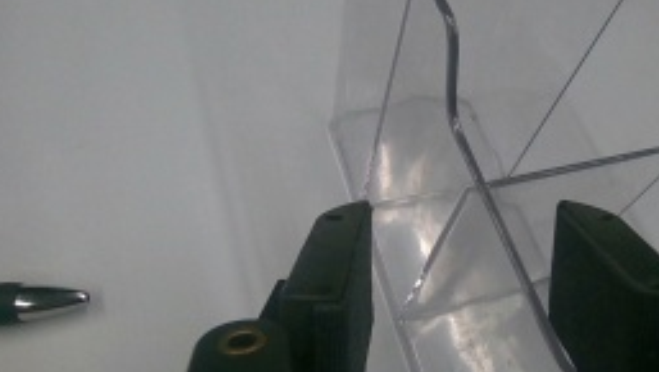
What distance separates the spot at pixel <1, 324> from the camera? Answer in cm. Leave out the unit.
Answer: 16.4
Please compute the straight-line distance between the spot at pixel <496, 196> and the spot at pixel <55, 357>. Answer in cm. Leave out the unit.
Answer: 13.0
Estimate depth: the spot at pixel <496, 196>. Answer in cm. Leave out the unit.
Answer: 10.8
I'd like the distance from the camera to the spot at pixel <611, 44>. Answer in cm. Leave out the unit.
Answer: 25.9
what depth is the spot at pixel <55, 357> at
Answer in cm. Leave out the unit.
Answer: 16.2
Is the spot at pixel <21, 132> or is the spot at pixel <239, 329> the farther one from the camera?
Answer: spot at pixel <21, 132>
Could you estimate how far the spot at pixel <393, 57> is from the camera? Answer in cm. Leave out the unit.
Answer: 13.7
